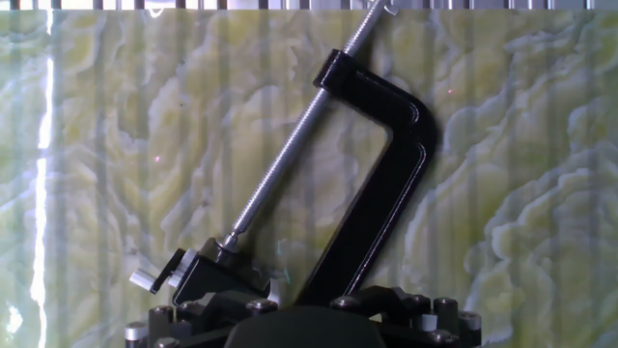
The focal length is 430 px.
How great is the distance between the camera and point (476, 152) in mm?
422

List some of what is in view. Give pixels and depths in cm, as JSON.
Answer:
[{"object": "sharpener", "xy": [209, 275], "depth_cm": 33.6}]

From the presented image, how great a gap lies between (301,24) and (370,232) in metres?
0.209

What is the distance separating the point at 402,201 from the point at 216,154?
0.182m

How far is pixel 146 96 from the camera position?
0.416 meters

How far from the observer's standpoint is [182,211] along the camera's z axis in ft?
1.371

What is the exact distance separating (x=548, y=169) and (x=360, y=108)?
0.631 ft

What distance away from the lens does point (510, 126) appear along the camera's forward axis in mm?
422

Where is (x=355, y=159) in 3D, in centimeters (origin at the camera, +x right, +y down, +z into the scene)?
(4.3, -1.1, 42.0)

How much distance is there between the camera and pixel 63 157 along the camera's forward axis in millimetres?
415

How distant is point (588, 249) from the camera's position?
424mm

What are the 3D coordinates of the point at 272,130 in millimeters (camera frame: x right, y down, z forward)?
(-38, -38, 419)

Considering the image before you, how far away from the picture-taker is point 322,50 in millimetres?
420

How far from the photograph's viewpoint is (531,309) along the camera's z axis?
423mm

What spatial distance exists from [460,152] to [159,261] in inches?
12.05
